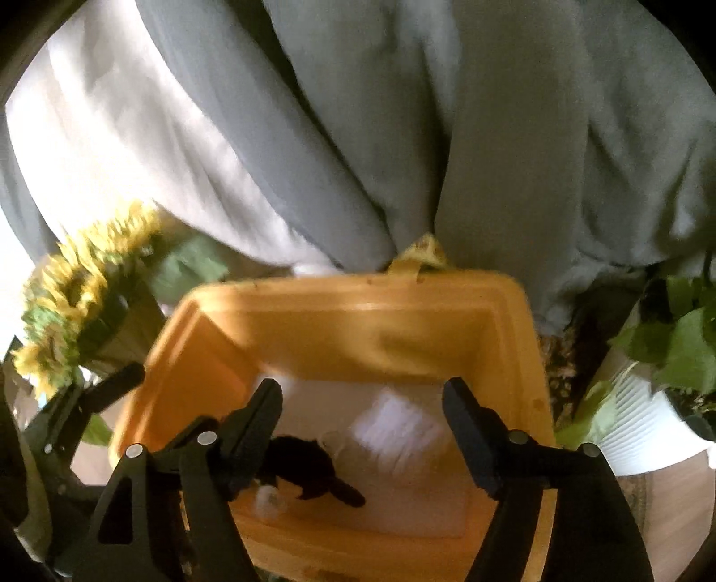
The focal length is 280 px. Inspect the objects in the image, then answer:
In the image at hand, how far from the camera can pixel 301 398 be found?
0.290m

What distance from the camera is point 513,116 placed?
0.331ft

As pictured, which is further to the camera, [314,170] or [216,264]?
[216,264]

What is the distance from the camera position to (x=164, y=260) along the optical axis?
0.240m

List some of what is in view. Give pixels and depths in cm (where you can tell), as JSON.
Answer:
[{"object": "fluffy white cloth", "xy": [398, 429]}, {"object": "plush toy", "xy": [308, 468], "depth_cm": 18.4}, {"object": "orange plastic bin", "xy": [358, 314], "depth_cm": 21.2}, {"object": "white pot", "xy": [648, 402]}]

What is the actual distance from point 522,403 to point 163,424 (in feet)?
0.883

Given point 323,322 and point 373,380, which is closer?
point 323,322

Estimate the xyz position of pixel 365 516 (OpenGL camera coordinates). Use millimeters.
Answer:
(3, -183, -192)

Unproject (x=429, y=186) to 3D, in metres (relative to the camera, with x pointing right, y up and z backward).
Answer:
(0.053, 0.095, -0.198)

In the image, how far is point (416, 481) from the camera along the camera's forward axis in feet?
0.674

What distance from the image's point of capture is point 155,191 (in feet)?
0.713

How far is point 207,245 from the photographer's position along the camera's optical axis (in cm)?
26.1

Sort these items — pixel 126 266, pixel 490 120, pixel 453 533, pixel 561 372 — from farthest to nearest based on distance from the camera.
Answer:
pixel 561 372
pixel 126 266
pixel 453 533
pixel 490 120

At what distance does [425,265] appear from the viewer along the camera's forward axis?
7.29 inches

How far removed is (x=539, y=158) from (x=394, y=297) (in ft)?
0.447

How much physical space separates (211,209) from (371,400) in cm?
26.8

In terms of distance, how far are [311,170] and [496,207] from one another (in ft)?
0.433

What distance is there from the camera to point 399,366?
9.96 inches
